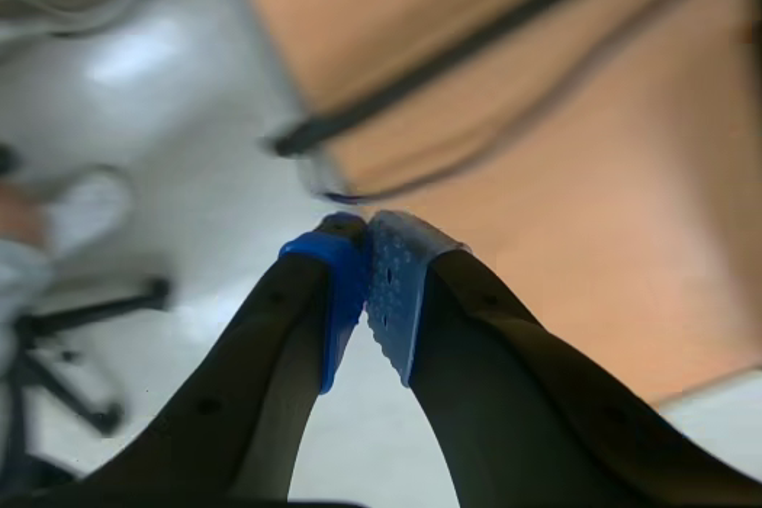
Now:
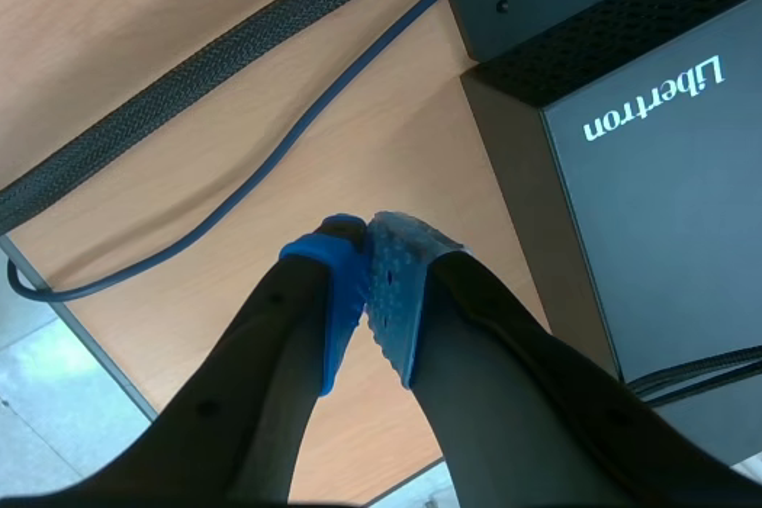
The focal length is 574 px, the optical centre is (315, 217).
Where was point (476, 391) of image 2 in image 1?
on the gripper
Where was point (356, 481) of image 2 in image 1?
hidden
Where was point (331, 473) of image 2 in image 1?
hidden
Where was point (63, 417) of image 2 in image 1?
hidden
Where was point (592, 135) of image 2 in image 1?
out of view
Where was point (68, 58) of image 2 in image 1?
[400, 0]
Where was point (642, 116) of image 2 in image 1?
out of view
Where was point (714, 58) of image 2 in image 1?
out of view
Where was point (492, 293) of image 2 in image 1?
on the gripper
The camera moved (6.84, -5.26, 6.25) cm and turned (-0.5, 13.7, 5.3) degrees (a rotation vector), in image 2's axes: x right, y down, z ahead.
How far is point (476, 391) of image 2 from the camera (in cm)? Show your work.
In image 1: it moves with the camera, so can't triangulate
Estimated depth ≈ 8.7 cm
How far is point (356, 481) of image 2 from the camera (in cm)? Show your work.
In image 1: hidden, so can't triangulate
Estimated depth ≈ 37.9 cm
